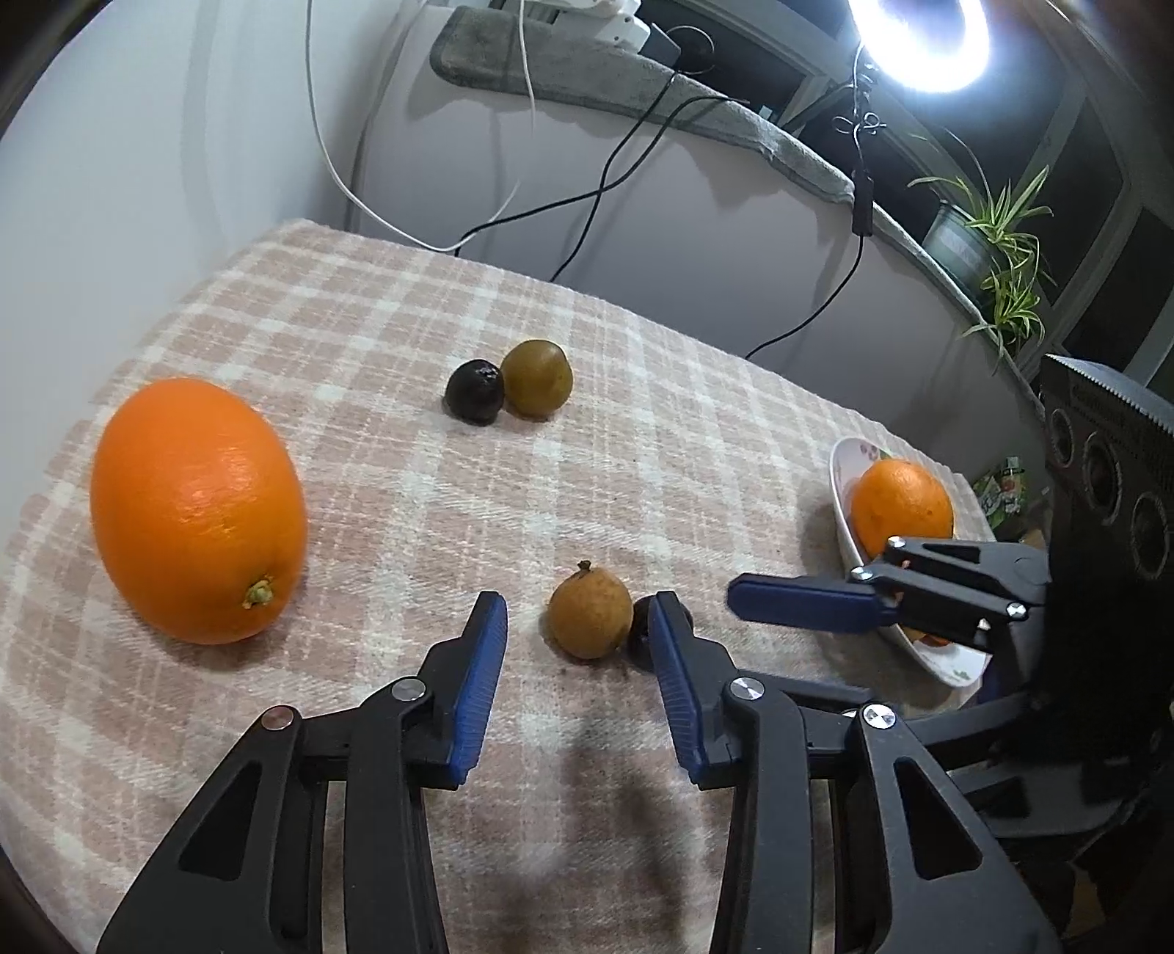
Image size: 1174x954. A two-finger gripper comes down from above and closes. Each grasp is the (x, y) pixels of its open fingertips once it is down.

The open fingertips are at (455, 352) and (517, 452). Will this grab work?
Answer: Yes

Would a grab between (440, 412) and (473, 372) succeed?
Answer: Yes

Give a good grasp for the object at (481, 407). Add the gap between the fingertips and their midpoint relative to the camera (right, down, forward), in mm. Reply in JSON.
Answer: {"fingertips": [[446, 357], [507, 448]], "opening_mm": 60, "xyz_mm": [-45, -38, 188]}

